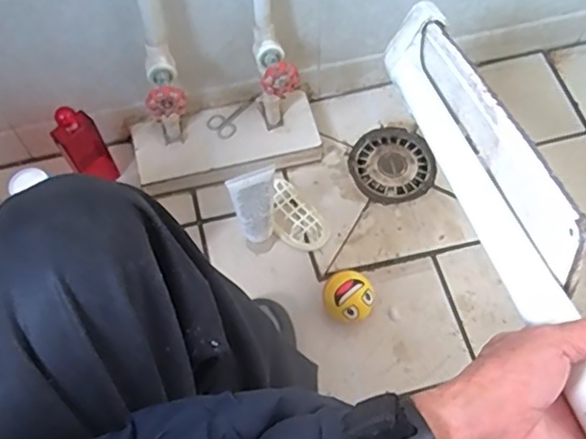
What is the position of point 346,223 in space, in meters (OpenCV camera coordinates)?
(0.076, 0.005, 0.854)

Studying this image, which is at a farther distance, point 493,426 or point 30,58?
point 30,58

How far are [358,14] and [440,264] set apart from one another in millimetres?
359

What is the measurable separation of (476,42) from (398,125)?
177 mm

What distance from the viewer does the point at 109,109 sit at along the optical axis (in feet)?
2.782

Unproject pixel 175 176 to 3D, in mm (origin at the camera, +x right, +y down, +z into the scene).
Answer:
(-167, -62, 853)

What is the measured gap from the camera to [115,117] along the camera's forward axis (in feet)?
2.842

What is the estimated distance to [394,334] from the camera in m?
0.775

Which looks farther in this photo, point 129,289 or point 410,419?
point 129,289

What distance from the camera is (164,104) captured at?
2.358 ft

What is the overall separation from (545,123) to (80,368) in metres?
0.801

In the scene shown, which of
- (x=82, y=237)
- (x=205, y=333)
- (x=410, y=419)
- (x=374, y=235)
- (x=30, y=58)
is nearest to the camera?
(x=410, y=419)

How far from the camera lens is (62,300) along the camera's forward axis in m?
0.325

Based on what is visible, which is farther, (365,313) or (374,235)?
(374,235)

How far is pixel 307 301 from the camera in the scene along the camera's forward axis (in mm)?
794

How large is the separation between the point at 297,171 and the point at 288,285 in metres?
0.181

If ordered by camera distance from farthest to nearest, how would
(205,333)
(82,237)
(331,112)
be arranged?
1. (331,112)
2. (205,333)
3. (82,237)

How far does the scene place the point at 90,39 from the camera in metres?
0.734

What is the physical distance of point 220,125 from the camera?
0.885 meters

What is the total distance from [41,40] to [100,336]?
0.517 m

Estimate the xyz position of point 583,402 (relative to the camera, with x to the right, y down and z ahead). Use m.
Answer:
(0.165, 0.104, 0.339)

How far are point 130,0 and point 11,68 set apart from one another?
0.183 metres

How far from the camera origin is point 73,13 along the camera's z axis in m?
0.693
